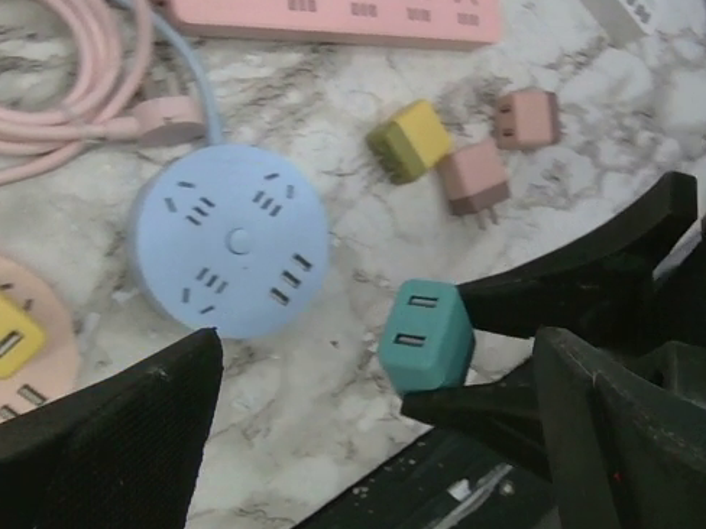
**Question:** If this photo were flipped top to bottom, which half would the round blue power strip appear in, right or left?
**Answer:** left

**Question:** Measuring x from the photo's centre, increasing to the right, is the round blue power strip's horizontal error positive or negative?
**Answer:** negative

